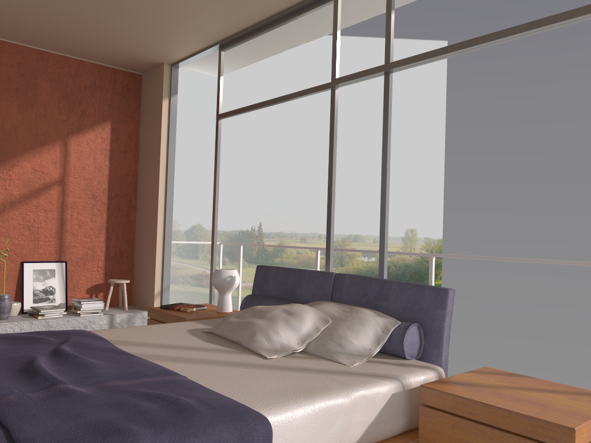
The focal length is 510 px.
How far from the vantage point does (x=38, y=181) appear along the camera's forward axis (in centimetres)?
560

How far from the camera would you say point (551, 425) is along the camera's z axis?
5.88ft

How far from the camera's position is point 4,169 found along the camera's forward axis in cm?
538

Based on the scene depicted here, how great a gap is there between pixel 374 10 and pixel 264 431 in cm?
378

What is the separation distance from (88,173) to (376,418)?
490 cm

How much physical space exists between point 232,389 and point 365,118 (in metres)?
22.1

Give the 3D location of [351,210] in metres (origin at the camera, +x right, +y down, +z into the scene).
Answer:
(2.50, -0.48, 23.00)

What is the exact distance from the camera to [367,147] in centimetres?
2311

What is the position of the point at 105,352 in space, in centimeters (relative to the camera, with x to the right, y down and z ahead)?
(-92, 63, 247)

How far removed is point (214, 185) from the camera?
208 inches

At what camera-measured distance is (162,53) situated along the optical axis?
5.67 meters

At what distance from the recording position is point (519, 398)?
2052mm

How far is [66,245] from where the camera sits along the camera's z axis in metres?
5.80

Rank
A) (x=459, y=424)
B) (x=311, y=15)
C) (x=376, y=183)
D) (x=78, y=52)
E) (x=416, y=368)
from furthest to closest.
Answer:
(x=376, y=183) > (x=78, y=52) > (x=311, y=15) > (x=416, y=368) > (x=459, y=424)

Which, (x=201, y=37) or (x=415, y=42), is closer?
(x=201, y=37)

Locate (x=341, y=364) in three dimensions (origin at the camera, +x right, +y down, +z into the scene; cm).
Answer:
(22, 70, 249)

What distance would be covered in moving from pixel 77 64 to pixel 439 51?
4360 mm

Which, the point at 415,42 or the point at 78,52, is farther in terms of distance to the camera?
the point at 415,42

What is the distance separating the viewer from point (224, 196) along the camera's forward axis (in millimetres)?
22850

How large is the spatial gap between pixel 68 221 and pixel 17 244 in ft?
1.90

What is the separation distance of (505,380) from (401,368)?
46cm

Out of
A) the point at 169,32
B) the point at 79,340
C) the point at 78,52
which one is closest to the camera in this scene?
the point at 79,340

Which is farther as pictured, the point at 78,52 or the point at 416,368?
the point at 78,52
